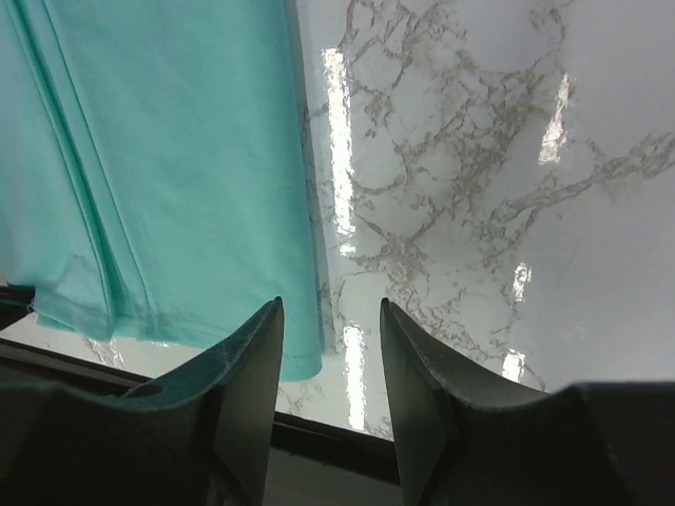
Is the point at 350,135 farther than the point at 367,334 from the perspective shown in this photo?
No

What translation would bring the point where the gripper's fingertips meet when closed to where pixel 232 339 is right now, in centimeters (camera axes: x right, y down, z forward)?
(-2.4, 0.1, -4.4)

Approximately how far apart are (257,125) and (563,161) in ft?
0.38

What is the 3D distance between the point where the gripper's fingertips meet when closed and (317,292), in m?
0.05

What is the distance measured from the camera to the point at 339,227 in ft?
0.59

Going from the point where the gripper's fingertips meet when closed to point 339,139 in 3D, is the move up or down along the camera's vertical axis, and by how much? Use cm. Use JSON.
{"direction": "up", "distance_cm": 6.6}

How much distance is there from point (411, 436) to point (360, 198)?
3.99 inches

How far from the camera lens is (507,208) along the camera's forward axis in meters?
0.15

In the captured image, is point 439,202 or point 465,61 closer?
point 465,61

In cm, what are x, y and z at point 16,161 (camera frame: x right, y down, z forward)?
(-18.5, -5.4, 23.6)

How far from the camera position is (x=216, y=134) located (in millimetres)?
180

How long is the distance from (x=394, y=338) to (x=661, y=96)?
0.350 feet

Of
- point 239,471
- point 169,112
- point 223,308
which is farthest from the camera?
point 223,308

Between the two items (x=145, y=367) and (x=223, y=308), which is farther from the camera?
(x=145, y=367)

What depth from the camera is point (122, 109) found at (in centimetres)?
19.3

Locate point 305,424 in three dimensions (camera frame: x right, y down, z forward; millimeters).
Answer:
(-18, 104, 251)

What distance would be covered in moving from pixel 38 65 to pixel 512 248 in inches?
9.20

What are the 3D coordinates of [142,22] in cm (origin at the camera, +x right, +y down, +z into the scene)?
(-8.0, -9.6, 16.9)

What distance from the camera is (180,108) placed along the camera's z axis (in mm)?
181

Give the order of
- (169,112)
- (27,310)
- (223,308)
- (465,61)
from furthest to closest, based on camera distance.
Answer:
(27,310) → (223,308) → (169,112) → (465,61)

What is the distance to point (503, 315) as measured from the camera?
0.17 metres

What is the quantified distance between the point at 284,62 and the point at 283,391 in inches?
6.96

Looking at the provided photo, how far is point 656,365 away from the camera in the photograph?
15.7 centimetres

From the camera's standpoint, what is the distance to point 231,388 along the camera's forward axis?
0.08m

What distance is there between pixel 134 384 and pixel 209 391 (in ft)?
0.89

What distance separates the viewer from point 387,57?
0.468ft

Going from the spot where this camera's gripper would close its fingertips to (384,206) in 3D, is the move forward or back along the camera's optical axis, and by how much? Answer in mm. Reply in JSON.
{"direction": "forward", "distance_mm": 19}
